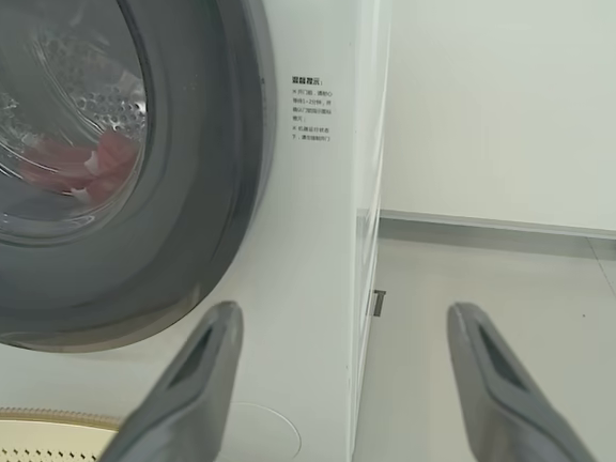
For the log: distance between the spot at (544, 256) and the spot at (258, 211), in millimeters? 789
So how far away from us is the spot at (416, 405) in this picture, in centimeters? 66.8
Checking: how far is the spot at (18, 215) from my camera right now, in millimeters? 473
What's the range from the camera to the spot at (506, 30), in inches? 32.6
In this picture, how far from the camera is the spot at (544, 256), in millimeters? 1008
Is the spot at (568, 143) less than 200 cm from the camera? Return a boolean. true
